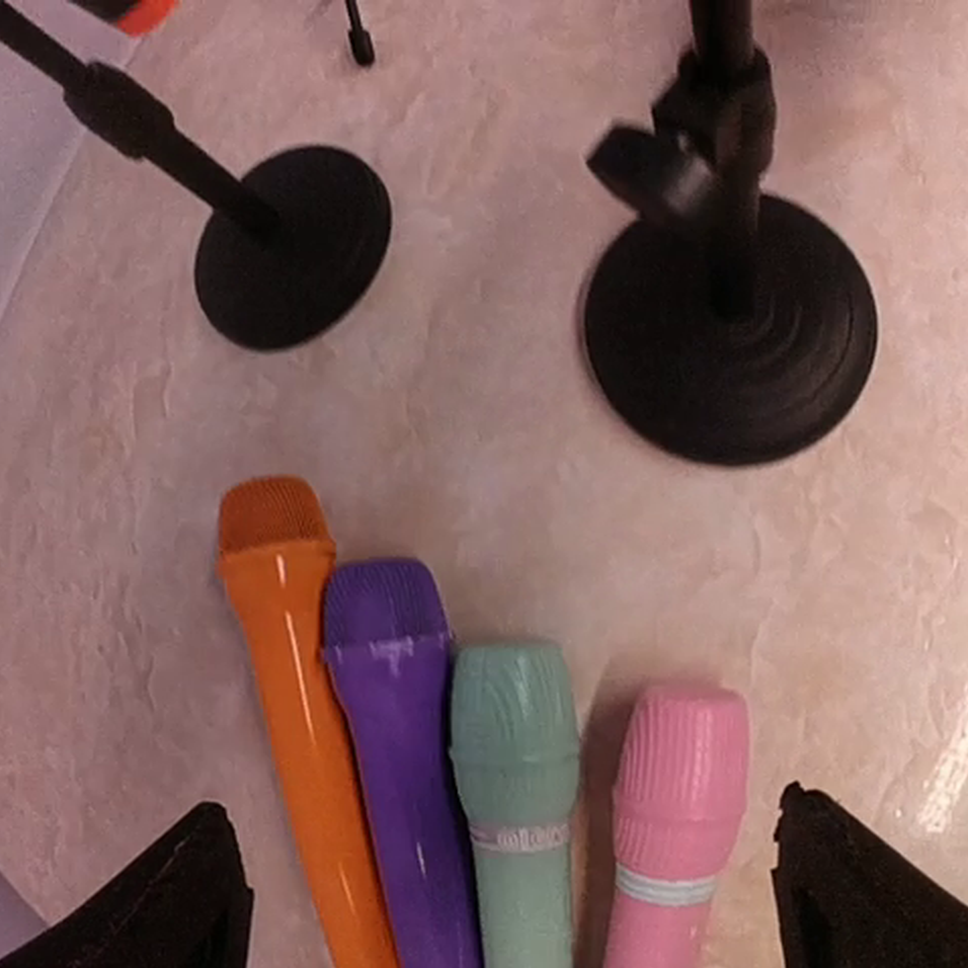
How much does the wrist need to advance for the fingertips to be even with the microphone at [513, 707]?
Answer: 10.8 cm
How far is the black round-foot stand at [270, 294] displaced sideways from the gripper fingers?
Answer: left 10.8 cm
Tell me how much farther the gripper must advance to line up with the black round-foot stand at [270, 294].
Answer: 26.3 cm
vertical distance from gripper axis to the black round-foot stand at [270, 294] (end-effector frame)?
Answer: up 2.9 cm
